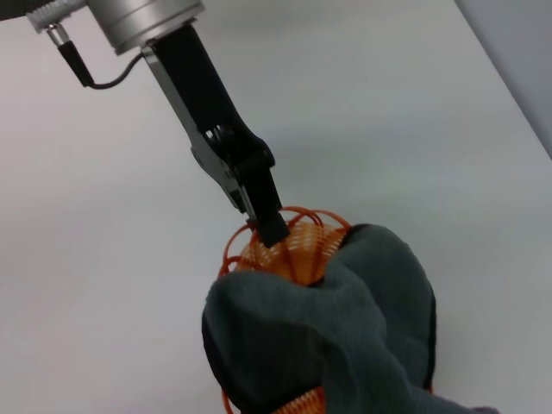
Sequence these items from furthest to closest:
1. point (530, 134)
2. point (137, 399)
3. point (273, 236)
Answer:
point (530, 134) → point (137, 399) → point (273, 236)

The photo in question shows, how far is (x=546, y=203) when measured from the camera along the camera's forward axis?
0.495 m

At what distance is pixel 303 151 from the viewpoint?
51.5 centimetres

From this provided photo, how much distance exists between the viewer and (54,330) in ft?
1.541

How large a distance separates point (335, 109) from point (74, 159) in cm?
25.5

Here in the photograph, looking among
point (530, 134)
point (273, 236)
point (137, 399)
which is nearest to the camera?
point (273, 236)

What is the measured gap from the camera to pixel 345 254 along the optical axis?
0.904 feet

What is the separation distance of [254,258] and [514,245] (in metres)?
0.284

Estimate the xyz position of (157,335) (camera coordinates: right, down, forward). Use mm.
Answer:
(-91, 117, 467)

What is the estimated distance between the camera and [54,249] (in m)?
0.487

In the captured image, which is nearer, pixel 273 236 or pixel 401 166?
pixel 273 236

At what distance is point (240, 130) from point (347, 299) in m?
0.101

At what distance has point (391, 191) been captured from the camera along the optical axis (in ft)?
1.641

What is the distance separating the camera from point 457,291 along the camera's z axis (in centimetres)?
47.3

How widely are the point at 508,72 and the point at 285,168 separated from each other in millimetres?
252

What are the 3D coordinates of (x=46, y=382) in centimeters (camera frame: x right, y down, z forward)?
(-18.3, 15.4, 46.0)

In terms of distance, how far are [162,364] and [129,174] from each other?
0.573ft

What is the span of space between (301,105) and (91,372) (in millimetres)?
311

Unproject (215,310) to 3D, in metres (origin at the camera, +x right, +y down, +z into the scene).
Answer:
(-0.025, 0.057, 0.283)

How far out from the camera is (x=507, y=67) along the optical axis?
550 millimetres

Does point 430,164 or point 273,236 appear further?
point 430,164

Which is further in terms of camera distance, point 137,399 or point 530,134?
point 530,134

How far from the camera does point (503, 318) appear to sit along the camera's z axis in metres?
0.466
